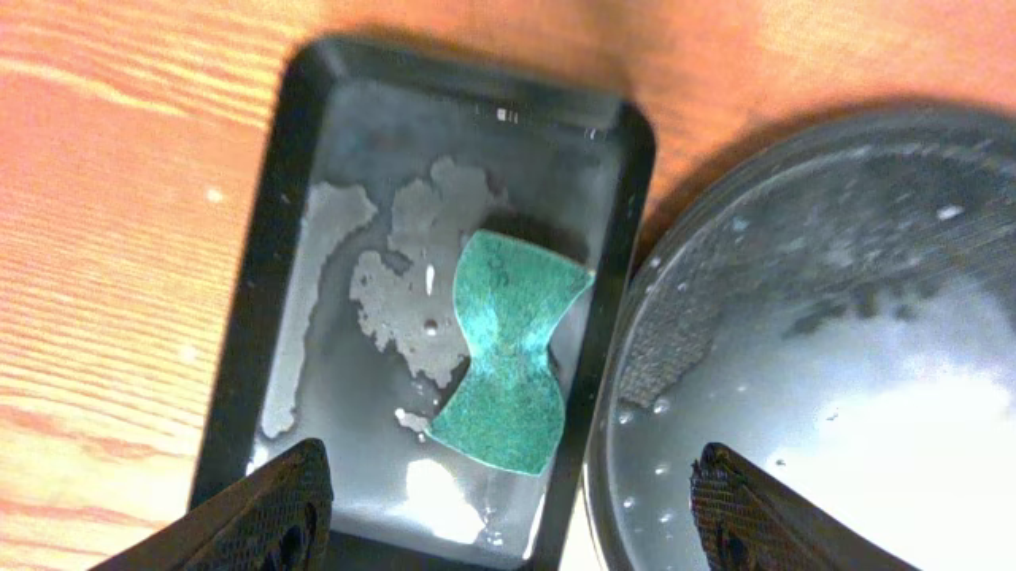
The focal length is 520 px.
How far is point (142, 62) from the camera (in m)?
0.291
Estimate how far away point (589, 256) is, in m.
0.288
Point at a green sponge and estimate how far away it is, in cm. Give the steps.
Pixel: (519, 284)
Opposite edges: (487, 463), (530, 243)
Apparent size = sqrt((530 - 487)**2 + (463 - 243)**2) = 224 px
Real size ~ 11.4 cm
Distance = focal length * real size / apparent size = 520 * 11.4 / 224 = 26.5 cm
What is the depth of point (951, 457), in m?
0.283
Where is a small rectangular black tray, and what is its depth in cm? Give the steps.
Pixel: (389, 111)
Opposite edges: (238, 280), (603, 361)
Apparent size = sqrt((603 - 238)**2 + (361 - 280)**2) = 374 px
Real size ~ 18.7 cm
Distance = focal length * real size / apparent size = 520 * 18.7 / 374 = 26.0 cm
